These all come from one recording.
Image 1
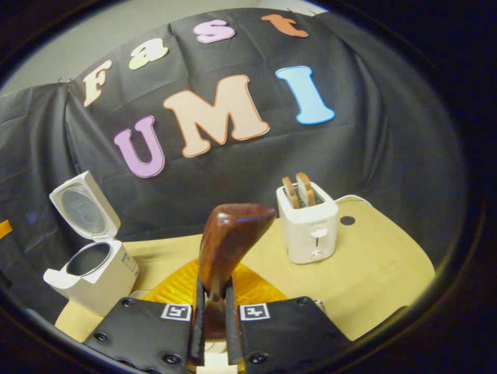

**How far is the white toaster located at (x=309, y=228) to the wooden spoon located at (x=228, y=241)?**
12.4 inches.

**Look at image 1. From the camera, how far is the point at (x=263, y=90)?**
22.9 inches.

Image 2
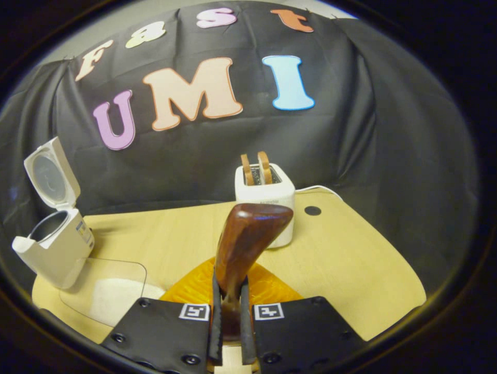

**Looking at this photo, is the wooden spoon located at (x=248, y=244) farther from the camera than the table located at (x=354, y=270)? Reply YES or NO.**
NO.

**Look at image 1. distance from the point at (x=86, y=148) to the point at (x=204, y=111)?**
27.7 inches.

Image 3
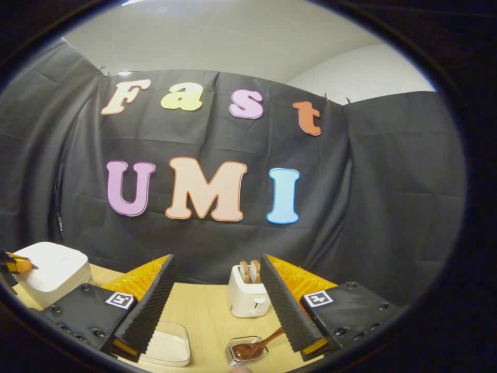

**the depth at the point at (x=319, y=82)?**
59.8 inches.

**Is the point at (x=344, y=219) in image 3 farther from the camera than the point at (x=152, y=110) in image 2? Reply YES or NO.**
YES.

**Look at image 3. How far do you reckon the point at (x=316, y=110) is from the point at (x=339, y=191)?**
26.3 inches.

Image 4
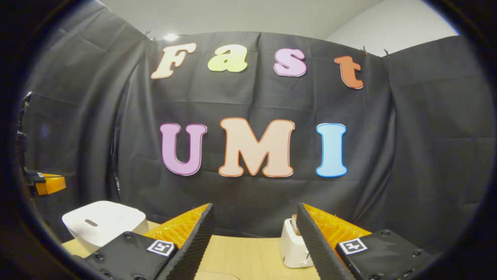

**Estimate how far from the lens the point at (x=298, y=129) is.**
31.5 inches.

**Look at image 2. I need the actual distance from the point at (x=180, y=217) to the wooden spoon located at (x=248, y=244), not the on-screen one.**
21.0 inches.

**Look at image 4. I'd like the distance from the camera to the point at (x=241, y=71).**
33.7 inches.

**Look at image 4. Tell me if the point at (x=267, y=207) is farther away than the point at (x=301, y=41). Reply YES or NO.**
NO.

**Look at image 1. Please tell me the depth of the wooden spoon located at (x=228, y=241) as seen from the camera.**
3.0 inches.

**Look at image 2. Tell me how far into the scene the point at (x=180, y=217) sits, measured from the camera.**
21.5 inches.

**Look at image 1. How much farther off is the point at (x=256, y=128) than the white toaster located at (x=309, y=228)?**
11.6 inches.

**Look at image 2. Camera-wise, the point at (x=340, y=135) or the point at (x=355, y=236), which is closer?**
The point at (x=355, y=236).

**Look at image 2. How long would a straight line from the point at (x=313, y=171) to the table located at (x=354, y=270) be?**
18.9 inches.

